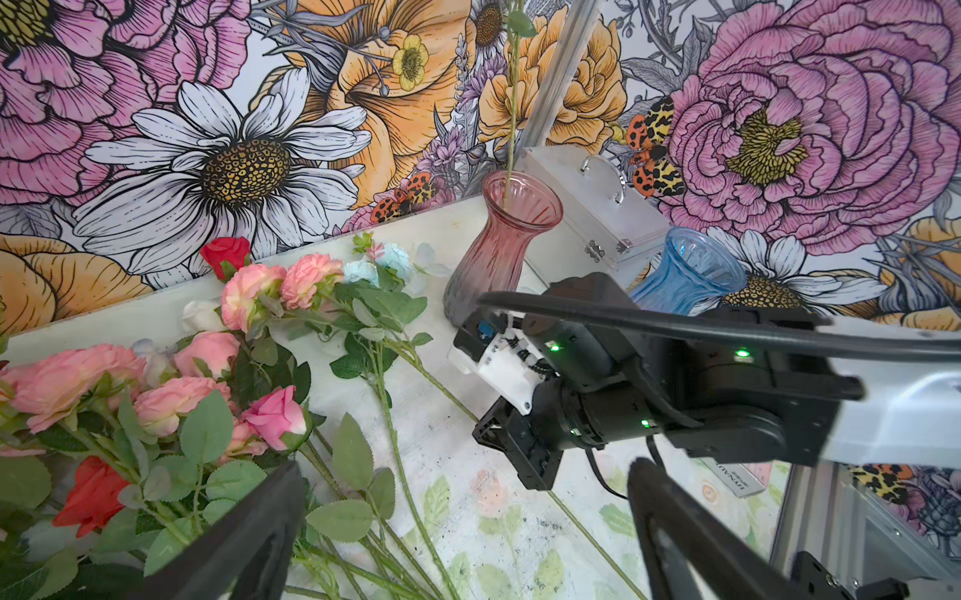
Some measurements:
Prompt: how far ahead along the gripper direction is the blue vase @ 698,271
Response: Looks like 31.6 cm.

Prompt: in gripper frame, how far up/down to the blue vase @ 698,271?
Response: It's 7.9 cm down in the gripper's frame.

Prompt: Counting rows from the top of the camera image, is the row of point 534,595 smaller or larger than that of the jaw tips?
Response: The row number is larger for point 534,595.

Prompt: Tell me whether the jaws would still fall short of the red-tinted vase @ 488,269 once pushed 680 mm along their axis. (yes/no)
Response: No.

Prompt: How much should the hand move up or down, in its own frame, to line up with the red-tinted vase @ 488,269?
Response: You'd move 8.6 cm down.

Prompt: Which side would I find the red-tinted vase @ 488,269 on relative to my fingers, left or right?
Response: Right.

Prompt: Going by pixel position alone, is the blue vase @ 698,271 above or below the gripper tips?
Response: In the picture, the blue vase @ 698,271 is above the gripper tips.

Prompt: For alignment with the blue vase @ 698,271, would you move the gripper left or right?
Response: Right!

